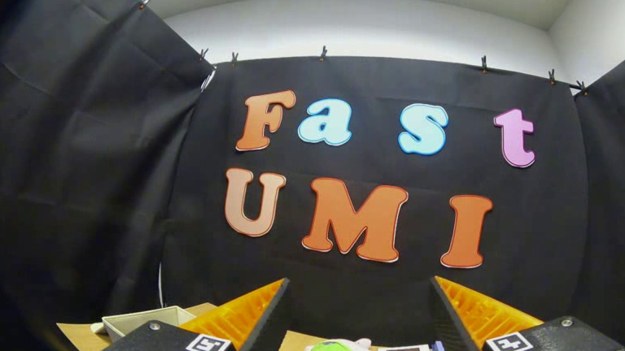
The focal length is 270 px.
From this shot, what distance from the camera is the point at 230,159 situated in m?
1.236

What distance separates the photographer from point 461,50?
1.537 meters

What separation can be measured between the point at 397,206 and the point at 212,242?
0.818 meters

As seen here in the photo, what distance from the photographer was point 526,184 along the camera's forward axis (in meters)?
0.767

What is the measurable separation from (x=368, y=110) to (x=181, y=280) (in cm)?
124.1

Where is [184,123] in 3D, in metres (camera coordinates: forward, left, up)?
(1.364, 0.737, 0.326)

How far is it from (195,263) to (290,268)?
19.54 inches

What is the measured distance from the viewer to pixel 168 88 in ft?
4.113

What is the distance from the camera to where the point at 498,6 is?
1.449 m

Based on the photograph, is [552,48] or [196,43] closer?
[552,48]

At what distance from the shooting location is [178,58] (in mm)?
1261

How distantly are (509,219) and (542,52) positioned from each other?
1.935 metres

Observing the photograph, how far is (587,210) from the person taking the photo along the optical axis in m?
0.620

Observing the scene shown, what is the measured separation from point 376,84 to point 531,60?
153.7cm

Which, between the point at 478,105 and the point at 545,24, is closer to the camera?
the point at 478,105

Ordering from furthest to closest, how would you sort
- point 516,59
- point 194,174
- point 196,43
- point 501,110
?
point 196,43 > point 516,59 > point 194,174 > point 501,110

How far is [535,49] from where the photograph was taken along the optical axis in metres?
1.398

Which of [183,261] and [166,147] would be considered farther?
[166,147]

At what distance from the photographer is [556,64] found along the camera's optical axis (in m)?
1.314

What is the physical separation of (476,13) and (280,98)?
2.024 m

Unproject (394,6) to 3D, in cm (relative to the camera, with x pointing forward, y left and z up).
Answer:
(179.0, -62.1, 169.7)

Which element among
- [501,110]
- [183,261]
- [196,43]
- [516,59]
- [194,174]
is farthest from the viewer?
[196,43]

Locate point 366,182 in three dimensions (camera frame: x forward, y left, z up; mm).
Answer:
(981, -201, -30)
